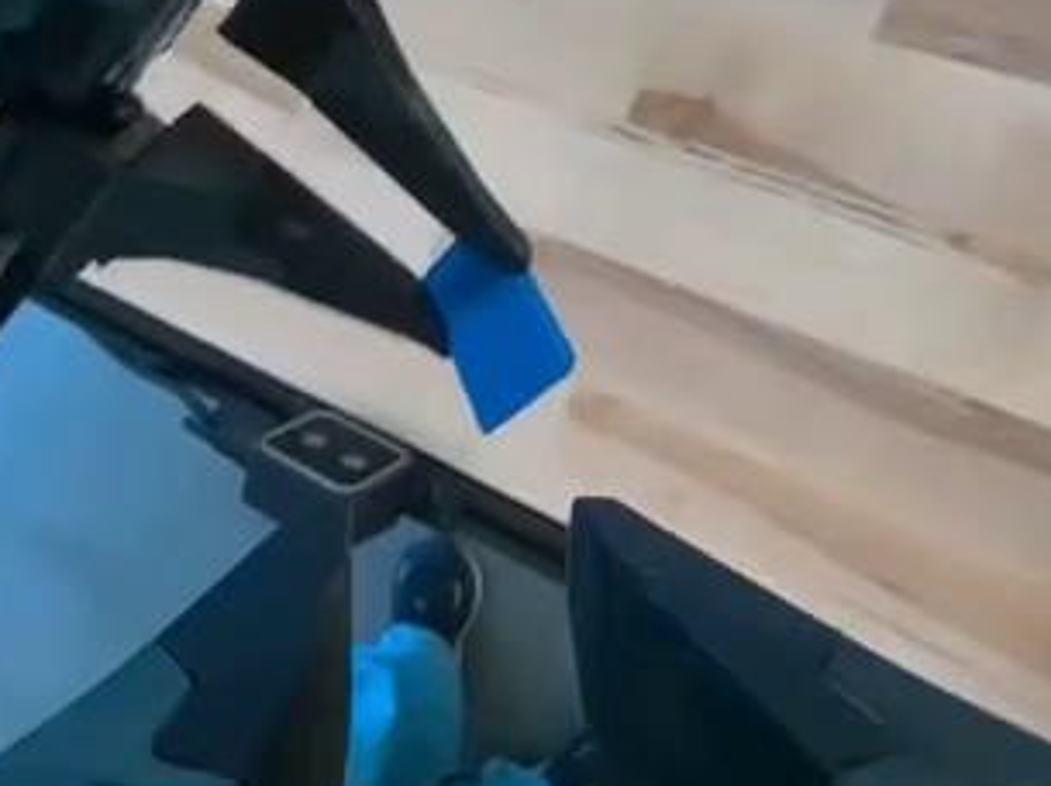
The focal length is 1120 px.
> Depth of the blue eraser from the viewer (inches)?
8.0 inches.
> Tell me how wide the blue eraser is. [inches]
0.8 inches.
